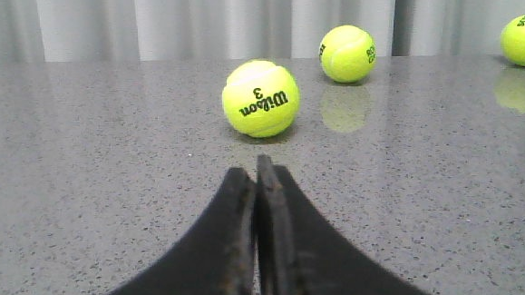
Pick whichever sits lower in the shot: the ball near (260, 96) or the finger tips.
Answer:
the finger tips
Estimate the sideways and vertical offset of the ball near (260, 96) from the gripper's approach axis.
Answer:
0.9cm right / 5.4cm down
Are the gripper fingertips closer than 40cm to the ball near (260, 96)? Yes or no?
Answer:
yes
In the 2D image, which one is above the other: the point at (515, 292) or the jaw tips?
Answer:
the jaw tips
